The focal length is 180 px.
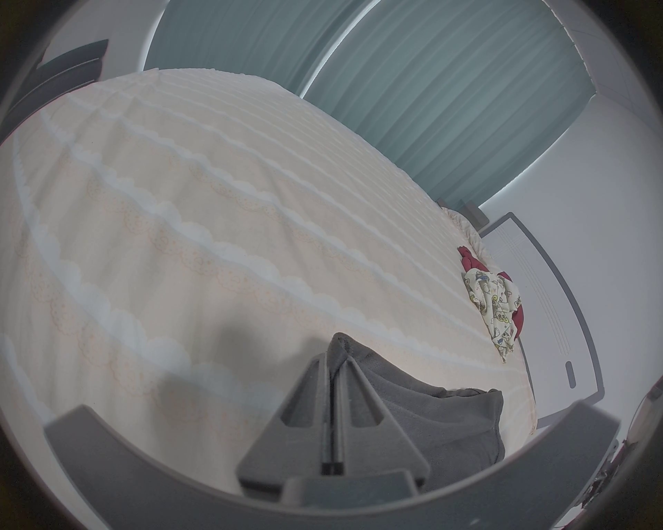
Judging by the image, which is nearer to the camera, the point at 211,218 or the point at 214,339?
the point at 214,339

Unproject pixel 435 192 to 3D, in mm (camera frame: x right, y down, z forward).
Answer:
(949, -654, 1406)

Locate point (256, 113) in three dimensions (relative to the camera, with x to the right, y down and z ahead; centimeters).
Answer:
(-15.8, -32.8, 29.7)

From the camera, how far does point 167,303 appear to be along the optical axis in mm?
77

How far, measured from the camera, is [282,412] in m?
0.050

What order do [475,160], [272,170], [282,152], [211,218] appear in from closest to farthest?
1. [211,218]
2. [272,170]
3. [282,152]
4. [475,160]

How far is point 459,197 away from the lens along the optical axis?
140.7cm

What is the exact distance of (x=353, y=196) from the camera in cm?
29.1

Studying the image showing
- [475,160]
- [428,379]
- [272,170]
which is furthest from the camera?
[475,160]

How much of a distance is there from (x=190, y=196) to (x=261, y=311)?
0.111 m

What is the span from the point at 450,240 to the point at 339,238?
674 mm

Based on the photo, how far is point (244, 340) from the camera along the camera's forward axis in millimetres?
93

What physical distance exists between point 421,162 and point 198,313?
1.623m

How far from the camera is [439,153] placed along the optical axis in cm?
113.0

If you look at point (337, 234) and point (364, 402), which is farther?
point (337, 234)

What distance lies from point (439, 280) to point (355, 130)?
1.274m

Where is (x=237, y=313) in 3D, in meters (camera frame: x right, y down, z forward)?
(-0.056, 0.030, 0.099)

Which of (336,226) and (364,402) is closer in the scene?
(364,402)

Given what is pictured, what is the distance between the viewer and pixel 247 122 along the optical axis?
0.805 ft

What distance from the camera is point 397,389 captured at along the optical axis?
12.3cm

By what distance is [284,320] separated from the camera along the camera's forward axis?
0.378ft

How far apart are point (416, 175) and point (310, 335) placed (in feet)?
5.262

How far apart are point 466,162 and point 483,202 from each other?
497 mm
